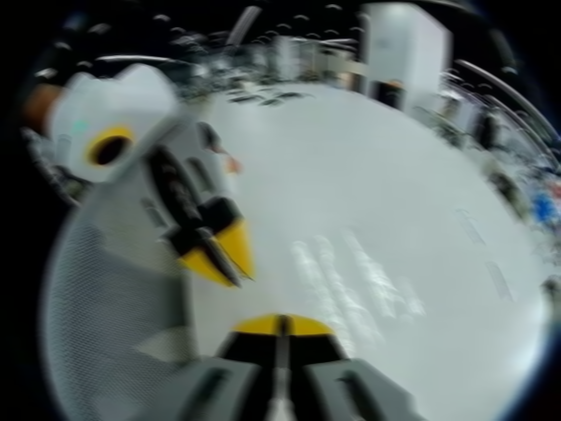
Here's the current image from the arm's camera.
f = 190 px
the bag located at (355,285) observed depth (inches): 8.5
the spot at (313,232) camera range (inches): 10.6
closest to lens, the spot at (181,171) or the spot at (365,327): spot at (181,171)
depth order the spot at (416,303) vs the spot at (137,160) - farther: spot at (416,303)
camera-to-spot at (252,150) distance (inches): 16.8
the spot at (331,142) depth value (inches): 18.2
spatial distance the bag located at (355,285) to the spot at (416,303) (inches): 4.0
